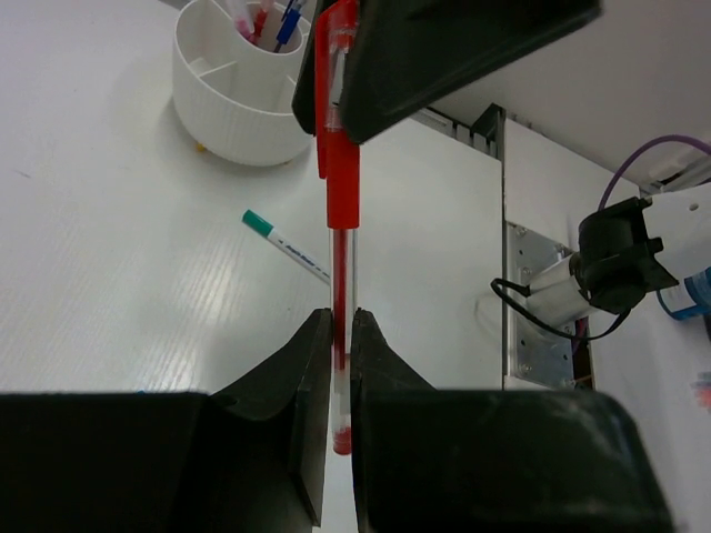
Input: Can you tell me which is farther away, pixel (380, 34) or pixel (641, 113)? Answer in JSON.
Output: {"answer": "pixel (641, 113)"}
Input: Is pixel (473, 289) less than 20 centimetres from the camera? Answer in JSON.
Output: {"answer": false}
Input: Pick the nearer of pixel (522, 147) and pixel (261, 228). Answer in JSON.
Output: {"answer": "pixel (261, 228)"}
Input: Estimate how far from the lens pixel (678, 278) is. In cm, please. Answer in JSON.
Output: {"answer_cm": 36.6}
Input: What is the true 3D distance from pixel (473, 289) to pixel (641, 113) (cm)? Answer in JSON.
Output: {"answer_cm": 40.2}
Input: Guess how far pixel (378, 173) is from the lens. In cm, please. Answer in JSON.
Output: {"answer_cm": 51.4}
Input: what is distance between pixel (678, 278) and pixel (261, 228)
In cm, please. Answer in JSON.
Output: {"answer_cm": 37.1}
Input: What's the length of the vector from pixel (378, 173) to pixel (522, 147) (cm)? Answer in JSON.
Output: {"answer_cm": 26.5}
